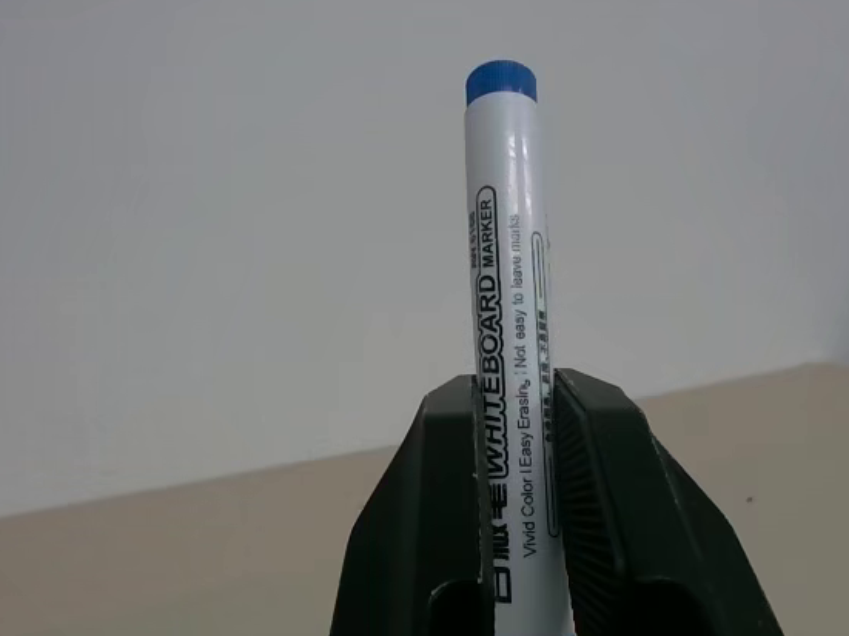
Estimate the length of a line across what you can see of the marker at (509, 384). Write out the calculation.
Physical size: about 1.0 cm
Opposite edges: (481, 386), (552, 382)
Size in the image = sqrt((552 - 481)^2 + (386 - 382)^2) = 71 px
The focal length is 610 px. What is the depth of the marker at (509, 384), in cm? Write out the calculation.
Depth = focal length * physical size / size in the image = 610 * 1.0 / 71 = 8.6 cm
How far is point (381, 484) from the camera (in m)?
0.071
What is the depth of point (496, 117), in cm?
9.6
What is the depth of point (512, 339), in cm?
9.1
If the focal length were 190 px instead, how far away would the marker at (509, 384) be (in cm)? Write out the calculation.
Depth = focal length * physical size / size in the image = 190 * 1.0 / 71 = 2.7 cm
